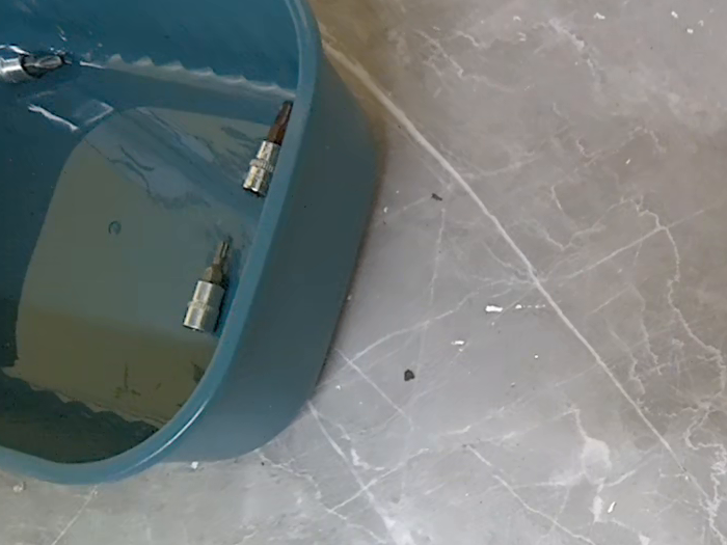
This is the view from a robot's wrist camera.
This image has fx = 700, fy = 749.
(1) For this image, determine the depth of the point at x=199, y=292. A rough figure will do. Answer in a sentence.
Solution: The point at x=199, y=292 appears at a camera distance of 12 inches.
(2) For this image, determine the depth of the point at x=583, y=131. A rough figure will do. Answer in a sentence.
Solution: The point at x=583, y=131 appears at a camera distance of 10 inches.
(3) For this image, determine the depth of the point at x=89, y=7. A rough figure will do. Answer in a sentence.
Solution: The point at x=89, y=7 appears at a camera distance of 14 inches.
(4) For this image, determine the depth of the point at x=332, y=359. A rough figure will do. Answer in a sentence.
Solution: The point at x=332, y=359 appears at a camera distance of 11 inches.
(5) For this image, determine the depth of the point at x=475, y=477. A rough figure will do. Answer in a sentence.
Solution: The point at x=475, y=477 appears at a camera distance of 10 inches.
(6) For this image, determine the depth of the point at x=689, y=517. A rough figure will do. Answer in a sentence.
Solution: The point at x=689, y=517 appears at a camera distance of 8 inches.
